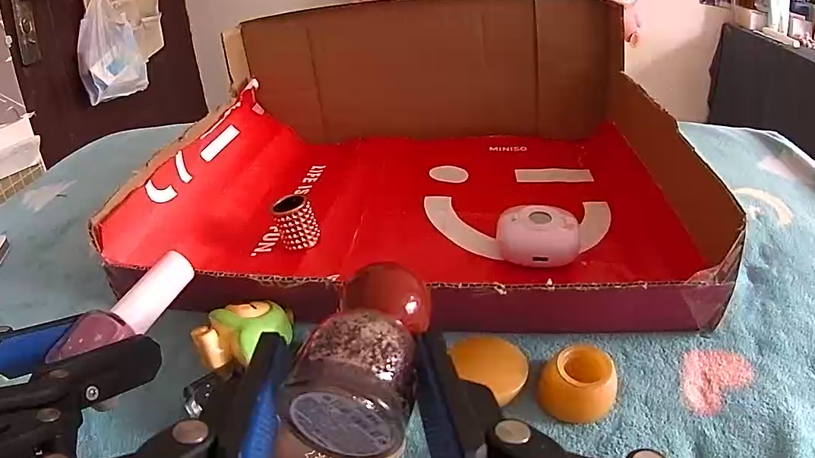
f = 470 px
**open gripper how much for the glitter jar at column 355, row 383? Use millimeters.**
Just about 28 mm.

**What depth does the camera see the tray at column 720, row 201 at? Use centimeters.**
Looks like 17.6 cm.

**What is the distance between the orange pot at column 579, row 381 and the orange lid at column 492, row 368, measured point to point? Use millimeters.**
Just about 40 mm.

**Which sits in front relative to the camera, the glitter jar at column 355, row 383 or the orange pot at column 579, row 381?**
The closer one is the glitter jar.

